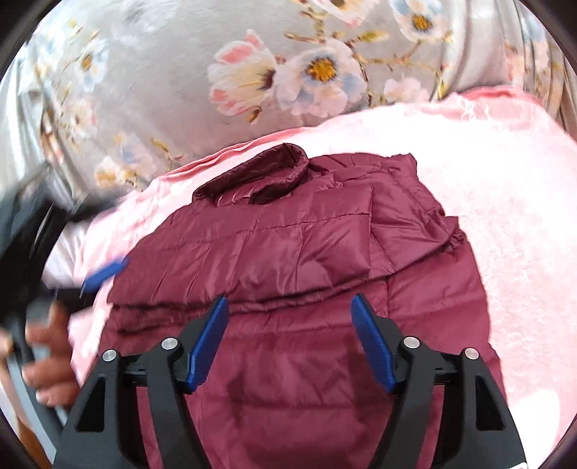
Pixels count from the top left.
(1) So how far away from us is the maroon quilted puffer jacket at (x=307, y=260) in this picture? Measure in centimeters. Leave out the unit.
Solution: 18.4
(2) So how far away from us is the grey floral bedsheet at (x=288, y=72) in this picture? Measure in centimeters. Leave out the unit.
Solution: 38.2
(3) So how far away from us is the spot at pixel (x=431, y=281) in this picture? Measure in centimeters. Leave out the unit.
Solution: 14.9
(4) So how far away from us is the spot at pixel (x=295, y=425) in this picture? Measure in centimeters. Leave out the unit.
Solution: 11.0
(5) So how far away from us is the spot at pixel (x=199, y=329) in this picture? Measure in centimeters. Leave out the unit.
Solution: 8.5
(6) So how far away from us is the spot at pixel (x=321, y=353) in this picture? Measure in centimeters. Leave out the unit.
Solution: 14.5
